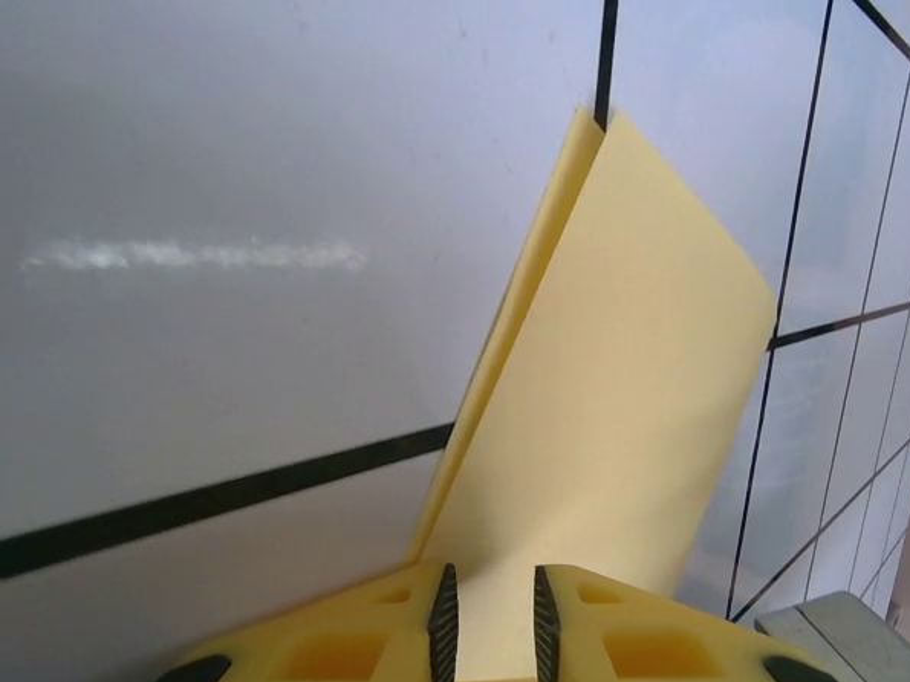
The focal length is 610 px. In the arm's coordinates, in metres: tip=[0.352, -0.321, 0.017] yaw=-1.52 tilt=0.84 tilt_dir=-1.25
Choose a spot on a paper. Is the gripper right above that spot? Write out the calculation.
Paper: at (627, 384)
Where the gripper would land: (460, 570)
Offset right in the picture ≈ 0.047 m
Offset up in the picture ≈ 0.022 m
Picture right, in the arm's axes = (cos(yaw), sin(yaw)) = (cos(-1.52), sin(-1.52)) = (0.051, -0.999)
Picture up, in the arm's axes = (-sin(yaw), cos(yaw)) = (0.999, 0.051)
Move = offset right * picture right + offset up * picture up = 0.047 * (0.051, -0.999) + 0.022 * (0.999, 0.051) = (0.024, -0.046) m
Target = tip + move = (0.352, -0.321) + (0.024, -0.046) = (0.376, -0.367) m
Distance to move = sqrt(0.024^2 + (-0.046)^2) = 0.052 m
Lined up (within 0.02 m)? 0.052 >= 0.02, so no
